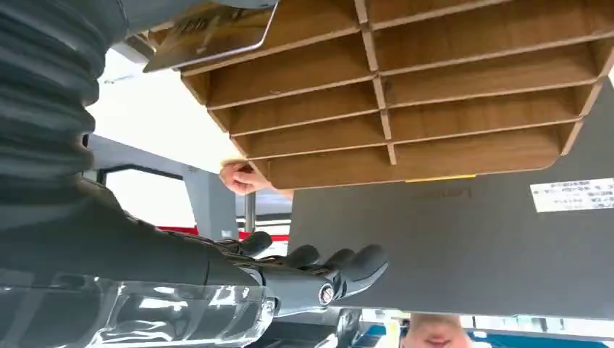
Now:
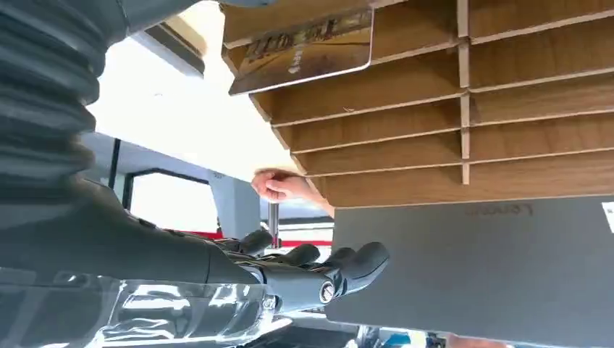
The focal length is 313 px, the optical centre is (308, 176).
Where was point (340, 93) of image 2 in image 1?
[268, 77]
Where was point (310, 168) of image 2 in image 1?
[251, 151]
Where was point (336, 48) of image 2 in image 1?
[241, 30]
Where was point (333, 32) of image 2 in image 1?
[241, 17]
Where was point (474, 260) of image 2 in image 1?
[419, 240]
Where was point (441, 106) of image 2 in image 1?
[360, 89]
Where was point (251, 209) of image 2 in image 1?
[226, 204]
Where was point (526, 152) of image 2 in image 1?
[441, 132]
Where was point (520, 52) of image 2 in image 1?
[422, 38]
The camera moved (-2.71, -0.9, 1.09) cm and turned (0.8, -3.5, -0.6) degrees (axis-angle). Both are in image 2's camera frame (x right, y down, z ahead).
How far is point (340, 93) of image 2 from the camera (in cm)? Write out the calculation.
In image 1: (268, 77)
Lens distortion: small
With the camera's turn undone = (268, 77) rotated by (-0.8, 3.5, 0.6) degrees = (288, 82)
Disparity in x = 288 − 340 = -52 px
Pixels from centre = 288 − 308 = -20 px
Depth = (focal length × move right − pixels from centre × move ahead) ÷ disparity = (313 × (-2.71) − (-20) × 1.09) ÷ (-52) = (-848.23 − (-21.8)) ÷ (-52) = -826.43 ÷ (-52) = 15.9 cm
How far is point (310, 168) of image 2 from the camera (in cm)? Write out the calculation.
In image 1: (251, 151)
Lens distortion: small
With the camera's turn undone = (251, 151) rotated by (-0.8, 3.5, 0.6) degrees = (271, 155)
Disparity in x = 271 − 310 = -39 px
Pixels from centre = 271 − 308 = -37 px
Depth = (focal length × move right − pixels from centre × move ahead) ÷ disparity = (313 × (-2.71) − (-37) × 1.09) ÷ (-39) = (-848.23 − (-40.33)) ÷ (-39) = -807.9 ÷ (-39) = 20.7 cm
